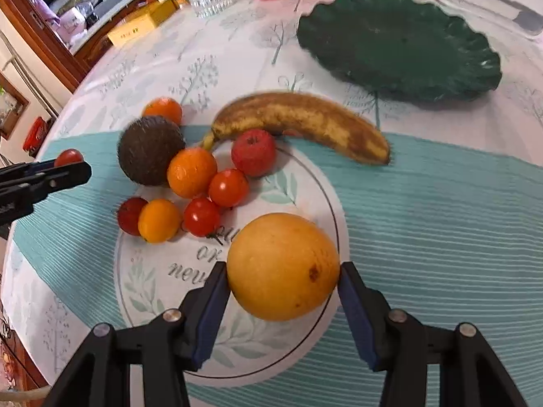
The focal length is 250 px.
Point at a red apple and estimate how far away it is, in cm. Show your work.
Pixel: (253, 152)
Edge pixels: (251, 129), (256, 177)
Span in pixels = sqrt((256 - 251)^2 + (177 - 129)^2) = 48 px
True span ≈ 3.6 cm
Distance from the camera = focal length * true span / span in pixels = 250 * 3.6 / 48 = 18.8 cm
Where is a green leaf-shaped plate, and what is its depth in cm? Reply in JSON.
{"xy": [399, 47], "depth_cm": 21.9}
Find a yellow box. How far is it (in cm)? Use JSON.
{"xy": [140, 22], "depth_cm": 40.7}
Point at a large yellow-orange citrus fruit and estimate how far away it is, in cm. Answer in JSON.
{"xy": [283, 266], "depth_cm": 9.8}
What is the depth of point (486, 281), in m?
0.12
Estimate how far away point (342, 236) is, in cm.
16.2
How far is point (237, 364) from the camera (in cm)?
14.0
